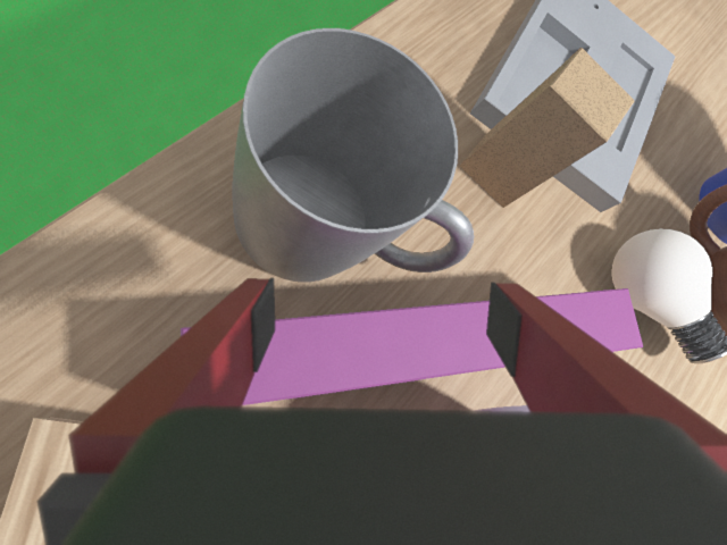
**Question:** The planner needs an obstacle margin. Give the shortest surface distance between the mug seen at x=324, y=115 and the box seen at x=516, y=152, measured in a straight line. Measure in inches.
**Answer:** 2.7

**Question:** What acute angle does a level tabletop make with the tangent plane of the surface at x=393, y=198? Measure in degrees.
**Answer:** 86

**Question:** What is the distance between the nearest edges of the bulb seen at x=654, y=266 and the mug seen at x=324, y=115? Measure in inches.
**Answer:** 5.1

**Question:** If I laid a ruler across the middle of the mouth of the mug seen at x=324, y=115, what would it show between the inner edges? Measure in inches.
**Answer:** 3.1

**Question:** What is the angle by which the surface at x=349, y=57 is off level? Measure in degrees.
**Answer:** 89

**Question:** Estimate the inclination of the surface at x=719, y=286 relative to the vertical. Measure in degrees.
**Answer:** 4

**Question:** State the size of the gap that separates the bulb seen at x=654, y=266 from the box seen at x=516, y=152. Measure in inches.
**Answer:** 2.7

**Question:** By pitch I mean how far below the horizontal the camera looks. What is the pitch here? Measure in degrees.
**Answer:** 66

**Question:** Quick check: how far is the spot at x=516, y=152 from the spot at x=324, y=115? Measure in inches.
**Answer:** 4.3

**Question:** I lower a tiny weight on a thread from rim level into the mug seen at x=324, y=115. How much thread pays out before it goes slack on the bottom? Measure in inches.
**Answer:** 3.6

